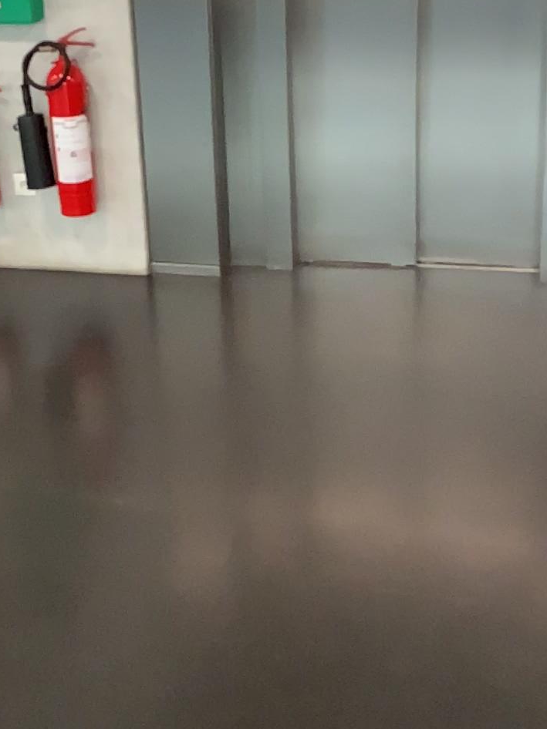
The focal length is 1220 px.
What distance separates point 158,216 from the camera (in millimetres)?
4496

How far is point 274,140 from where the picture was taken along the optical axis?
14.5 feet

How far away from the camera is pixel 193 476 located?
321 centimetres

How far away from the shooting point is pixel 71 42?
14.0ft

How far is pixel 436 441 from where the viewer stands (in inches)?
131

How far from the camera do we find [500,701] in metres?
2.41

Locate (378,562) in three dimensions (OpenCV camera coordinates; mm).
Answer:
(233, 438, 2828)

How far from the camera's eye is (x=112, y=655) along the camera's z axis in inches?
101

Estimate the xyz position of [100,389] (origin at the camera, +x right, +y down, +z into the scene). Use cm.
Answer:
(-52, 7, 369)

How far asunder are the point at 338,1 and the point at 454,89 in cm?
52

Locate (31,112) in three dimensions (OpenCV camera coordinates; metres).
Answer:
(-0.89, -0.93, 4.41)

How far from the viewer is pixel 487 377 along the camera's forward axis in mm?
3681

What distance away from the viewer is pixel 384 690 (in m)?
2.45
